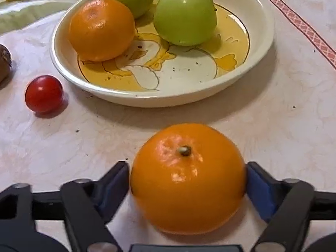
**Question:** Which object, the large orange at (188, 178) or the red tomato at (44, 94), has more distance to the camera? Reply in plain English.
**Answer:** the red tomato

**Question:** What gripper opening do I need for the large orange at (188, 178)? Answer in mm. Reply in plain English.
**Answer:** Something like 52 mm.

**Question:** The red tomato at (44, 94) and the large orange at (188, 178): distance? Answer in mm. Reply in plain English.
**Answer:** They're about 149 mm apart.

